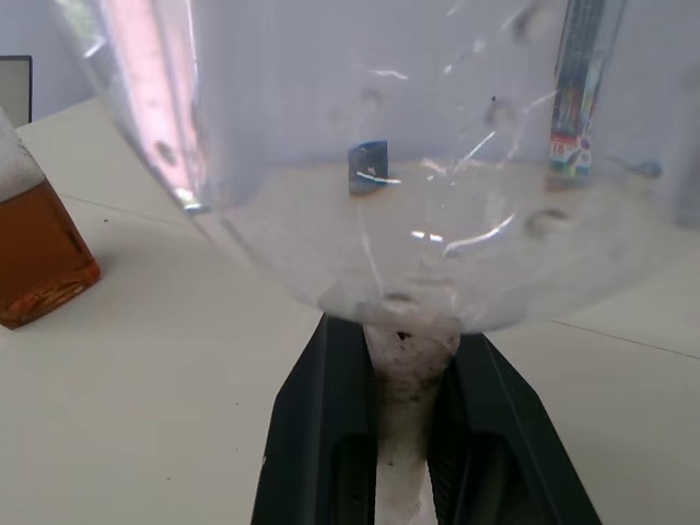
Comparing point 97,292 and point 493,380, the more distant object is point 97,292.
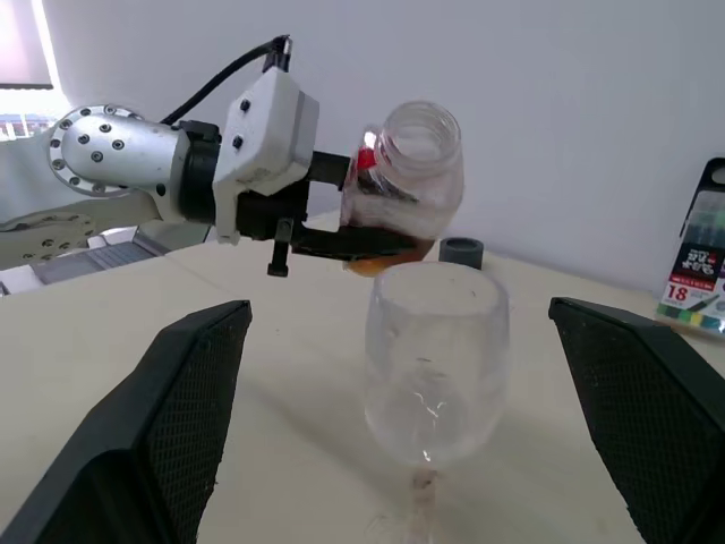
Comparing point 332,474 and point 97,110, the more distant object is point 332,474.
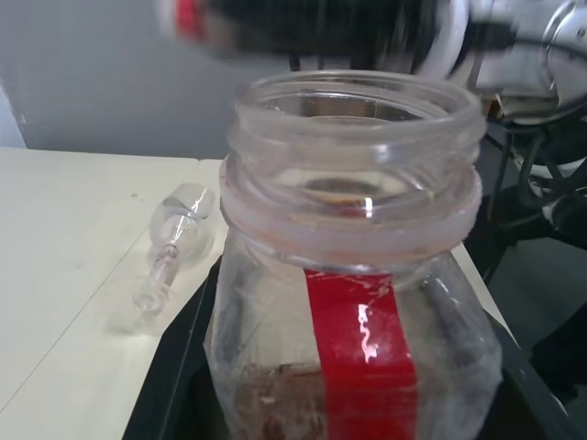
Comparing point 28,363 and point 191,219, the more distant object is point 191,219.
